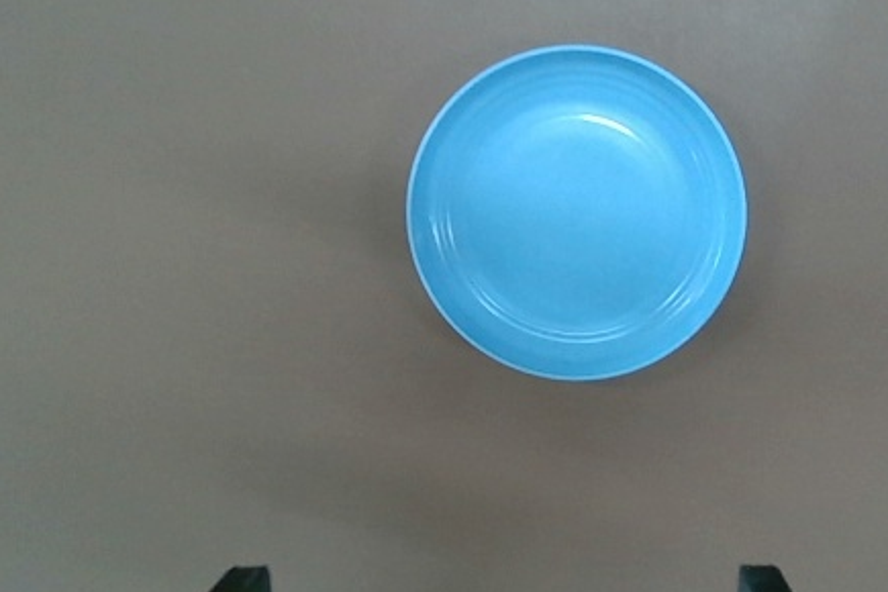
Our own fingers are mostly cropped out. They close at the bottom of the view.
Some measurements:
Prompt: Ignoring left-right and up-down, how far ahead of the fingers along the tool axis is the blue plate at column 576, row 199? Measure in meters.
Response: Around 0.319 m.

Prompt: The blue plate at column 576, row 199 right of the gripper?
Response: Yep.

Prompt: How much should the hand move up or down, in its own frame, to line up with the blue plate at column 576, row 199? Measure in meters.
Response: 0.086 m up.

